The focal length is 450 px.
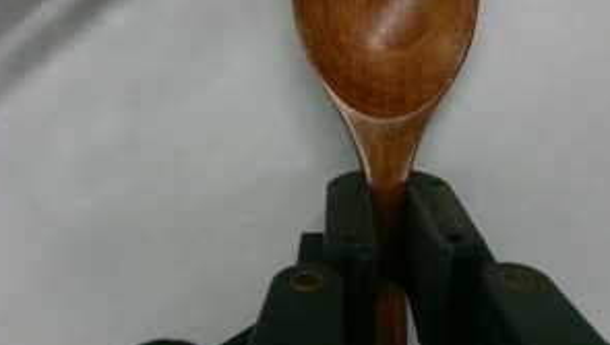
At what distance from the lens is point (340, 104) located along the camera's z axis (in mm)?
85

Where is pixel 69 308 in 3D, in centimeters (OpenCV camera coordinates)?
(-5.7, 3.3, 11.4)

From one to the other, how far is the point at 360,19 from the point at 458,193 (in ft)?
0.169

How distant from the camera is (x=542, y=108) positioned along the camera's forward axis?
0.358ft

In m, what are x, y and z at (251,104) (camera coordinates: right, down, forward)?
(-0.013, -0.017, 0.113)

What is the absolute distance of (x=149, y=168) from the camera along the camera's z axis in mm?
114

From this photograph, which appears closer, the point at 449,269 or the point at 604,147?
the point at 449,269

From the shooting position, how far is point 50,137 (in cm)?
11.5

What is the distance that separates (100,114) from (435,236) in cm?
8.7

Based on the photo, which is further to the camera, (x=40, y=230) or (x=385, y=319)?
(x=40, y=230)

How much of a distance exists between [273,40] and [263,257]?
0.054 meters

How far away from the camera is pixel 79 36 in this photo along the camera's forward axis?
0.115 meters

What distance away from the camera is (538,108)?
10.9 centimetres

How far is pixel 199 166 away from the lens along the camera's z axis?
0.113m

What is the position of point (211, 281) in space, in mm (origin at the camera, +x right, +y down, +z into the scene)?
(-23, 27, 113)

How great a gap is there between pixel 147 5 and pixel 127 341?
0.272 ft

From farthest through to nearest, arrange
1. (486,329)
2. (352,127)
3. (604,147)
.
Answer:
(604,147), (352,127), (486,329)

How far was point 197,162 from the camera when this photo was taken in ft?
0.372

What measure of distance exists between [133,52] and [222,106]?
0.083 feet

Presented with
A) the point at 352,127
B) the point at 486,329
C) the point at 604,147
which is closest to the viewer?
the point at 486,329

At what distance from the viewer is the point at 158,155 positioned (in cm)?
11.4

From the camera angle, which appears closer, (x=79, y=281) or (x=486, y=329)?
(x=486, y=329)

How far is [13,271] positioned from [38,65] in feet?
0.166
